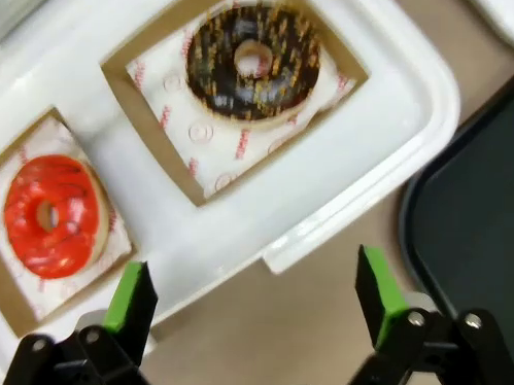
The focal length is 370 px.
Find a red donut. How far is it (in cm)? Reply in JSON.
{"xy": [55, 207], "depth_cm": 24.1}
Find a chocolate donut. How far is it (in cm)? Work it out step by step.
Position in the image: (279, 32)
Opposite edges: (186, 62), (319, 62)
Size in the image = 319 - 186 = 133 px
Physical size: about 8.8 cm
Distance = focal length * physical size / size in the image = 370 * 8.8 / 133 = 24.5 cm
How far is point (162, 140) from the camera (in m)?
0.264
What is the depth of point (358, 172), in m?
0.245
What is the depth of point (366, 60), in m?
0.255
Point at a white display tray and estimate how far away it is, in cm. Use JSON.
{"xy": [393, 125], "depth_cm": 24.4}
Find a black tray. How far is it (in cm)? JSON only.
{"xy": [476, 212], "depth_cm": 23.3}
